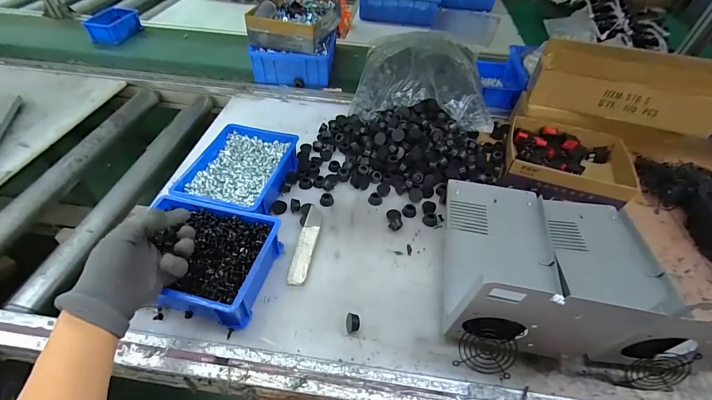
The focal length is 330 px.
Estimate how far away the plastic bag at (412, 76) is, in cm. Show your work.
Edges: (348, 110), (493, 124)
Real span: about 34.0 cm
Apparent span = sqrt((493 - 348)^2 + (124 - 110)^2) = 146 px
Depth = focal length * real span / apparent span = 330 * 34.0 / 146 = 76.8 cm
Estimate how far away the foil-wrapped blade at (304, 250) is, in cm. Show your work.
Edges: (316, 207), (294, 285)
Real span: about 12.7 cm
Apparent span = sqrt((316 - 294)^2 + (285 - 207)^2) = 81 px
Depth = focal length * real span / apparent span = 330 * 12.7 / 81 = 51.7 cm
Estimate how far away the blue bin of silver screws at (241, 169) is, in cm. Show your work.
Edges: (169, 191), (298, 138)
Real span: about 24.8 cm
Apparent span = sqrt((298 - 169)^2 + (191 - 138)^2) = 139 px
Depth = focal length * real span / apparent span = 330 * 24.8 / 139 = 58.9 cm
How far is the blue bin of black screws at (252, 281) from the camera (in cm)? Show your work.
Edges: (221, 206), (222, 325)
Real span: about 16.6 cm
Apparent span = sqrt((222 - 221)^2 + (325 - 206)^2) = 119 px
Depth = focal length * real span / apparent span = 330 * 16.6 / 119 = 46.0 cm
